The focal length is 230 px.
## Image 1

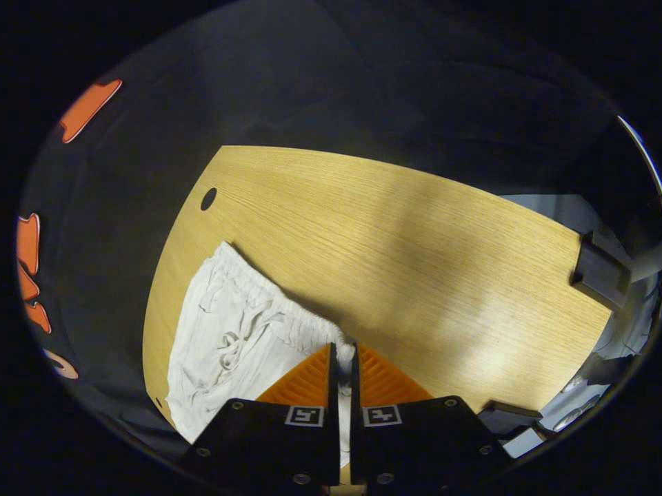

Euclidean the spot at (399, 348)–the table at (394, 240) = 109mm
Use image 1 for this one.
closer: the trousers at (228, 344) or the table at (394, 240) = the table
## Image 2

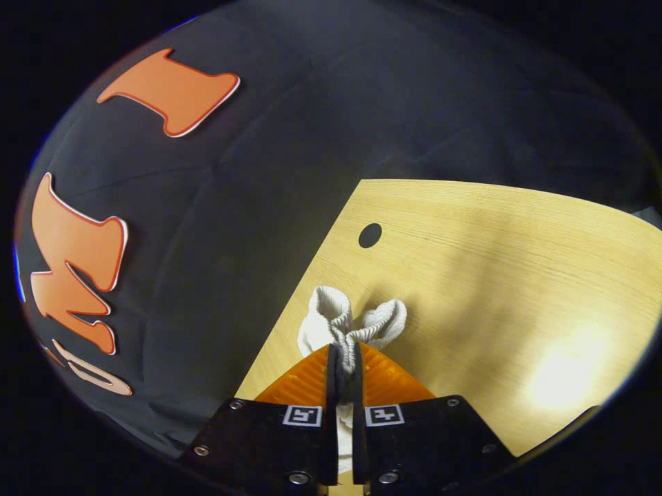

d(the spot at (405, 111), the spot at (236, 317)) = 638mm
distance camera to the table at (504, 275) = 185mm
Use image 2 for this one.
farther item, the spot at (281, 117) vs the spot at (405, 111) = the spot at (405, 111)
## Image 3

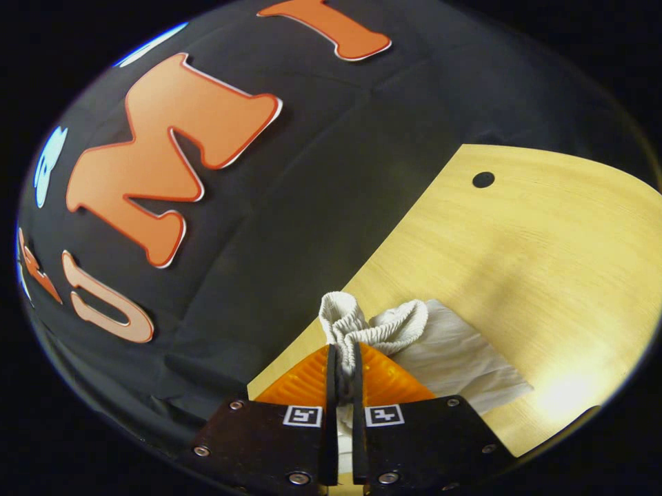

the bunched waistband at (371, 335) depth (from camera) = 134mm
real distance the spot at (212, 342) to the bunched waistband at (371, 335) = 450mm
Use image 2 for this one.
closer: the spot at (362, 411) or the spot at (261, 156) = the spot at (362, 411)
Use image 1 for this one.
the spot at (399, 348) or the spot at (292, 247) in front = the spot at (399, 348)
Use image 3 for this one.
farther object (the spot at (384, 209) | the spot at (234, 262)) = the spot at (384, 209)
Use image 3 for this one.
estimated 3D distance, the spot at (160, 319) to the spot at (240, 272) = 232mm
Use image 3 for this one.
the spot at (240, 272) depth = 365mm
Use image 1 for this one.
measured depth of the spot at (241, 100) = 382mm
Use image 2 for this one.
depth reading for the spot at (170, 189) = 263mm
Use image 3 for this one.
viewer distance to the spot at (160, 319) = 331mm
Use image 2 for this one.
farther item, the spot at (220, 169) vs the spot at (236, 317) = the spot at (236, 317)
